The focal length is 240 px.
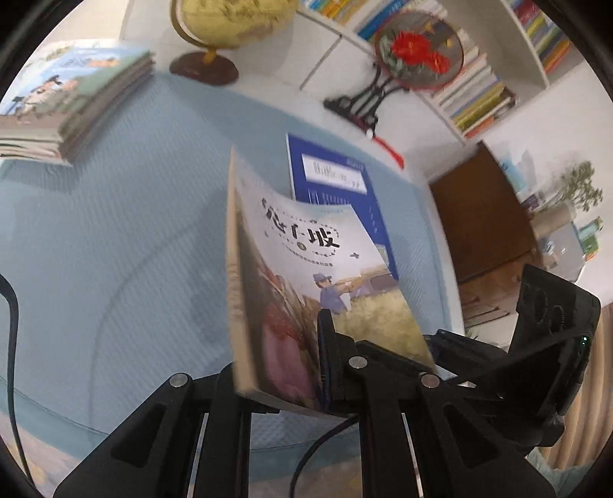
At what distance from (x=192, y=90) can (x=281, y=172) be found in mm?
205

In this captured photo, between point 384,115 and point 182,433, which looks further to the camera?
point 384,115

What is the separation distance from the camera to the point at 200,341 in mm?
168

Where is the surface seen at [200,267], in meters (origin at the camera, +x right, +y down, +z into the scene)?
(-0.090, 0.011, 0.191)

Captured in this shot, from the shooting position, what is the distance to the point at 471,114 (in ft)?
1.567

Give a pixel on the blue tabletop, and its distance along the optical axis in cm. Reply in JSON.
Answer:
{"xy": [114, 238], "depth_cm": 15.4}

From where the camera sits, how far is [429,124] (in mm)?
503

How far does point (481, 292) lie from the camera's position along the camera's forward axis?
0.594 m

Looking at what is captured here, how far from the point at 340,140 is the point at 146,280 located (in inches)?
15.95

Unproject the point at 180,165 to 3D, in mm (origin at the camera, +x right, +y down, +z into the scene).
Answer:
(-133, -96, 214)

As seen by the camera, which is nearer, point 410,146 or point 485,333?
point 410,146

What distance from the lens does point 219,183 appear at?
233 millimetres

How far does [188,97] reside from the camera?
25.5cm

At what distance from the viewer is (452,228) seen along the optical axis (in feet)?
1.935

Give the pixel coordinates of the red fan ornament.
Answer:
(417, 50)

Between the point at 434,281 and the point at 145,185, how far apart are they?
0.469 m

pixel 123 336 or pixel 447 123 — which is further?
pixel 447 123

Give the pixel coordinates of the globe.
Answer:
(229, 23)

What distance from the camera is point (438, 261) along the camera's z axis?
439mm

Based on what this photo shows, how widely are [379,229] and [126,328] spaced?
1.136 feet
